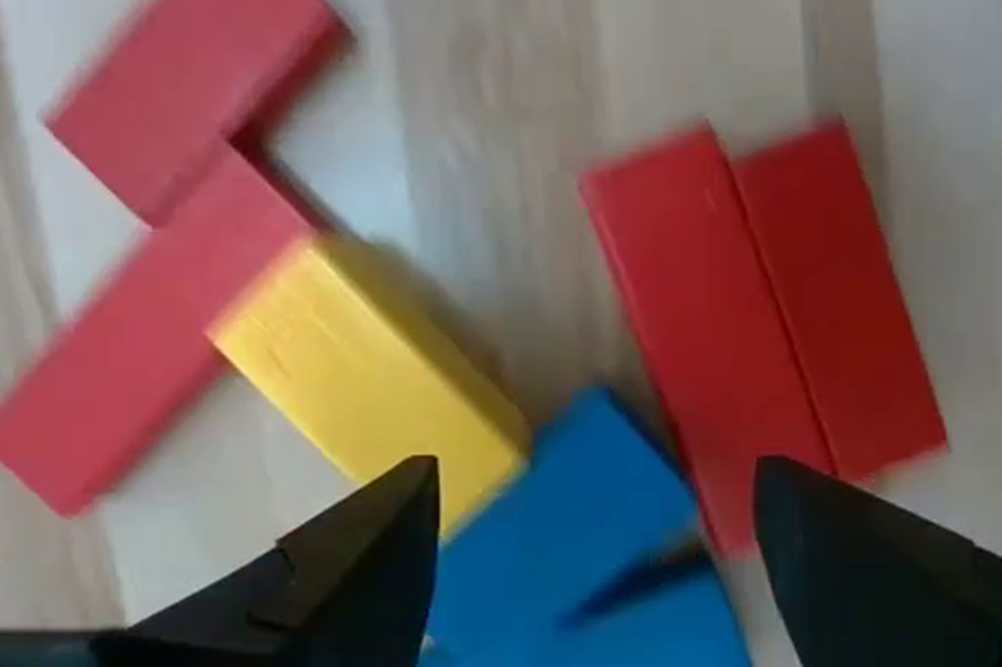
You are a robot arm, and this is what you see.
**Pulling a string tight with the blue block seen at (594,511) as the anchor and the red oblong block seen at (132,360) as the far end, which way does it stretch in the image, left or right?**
Left

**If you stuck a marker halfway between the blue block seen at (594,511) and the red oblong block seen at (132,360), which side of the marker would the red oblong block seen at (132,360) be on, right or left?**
Left

